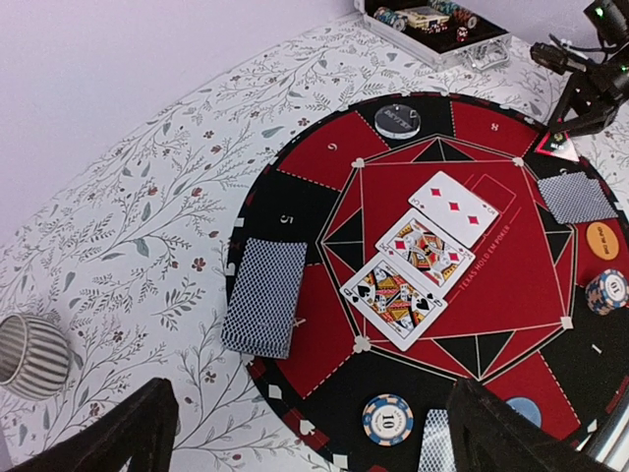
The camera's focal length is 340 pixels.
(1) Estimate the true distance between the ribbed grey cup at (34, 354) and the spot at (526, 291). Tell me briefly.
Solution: roughly 50.2 centimetres
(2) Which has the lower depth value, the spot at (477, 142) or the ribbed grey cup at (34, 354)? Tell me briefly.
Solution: The ribbed grey cup at (34, 354), I think.
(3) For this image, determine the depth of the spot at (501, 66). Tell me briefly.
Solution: Roughly 46.3 centimetres.
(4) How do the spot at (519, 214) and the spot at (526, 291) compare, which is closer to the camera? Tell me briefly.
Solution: Should be the spot at (526, 291).
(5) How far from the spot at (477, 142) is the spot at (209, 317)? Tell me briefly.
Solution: They're about 37.5 centimetres apart.
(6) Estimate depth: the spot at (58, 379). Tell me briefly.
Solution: Approximately 27.3 centimetres.
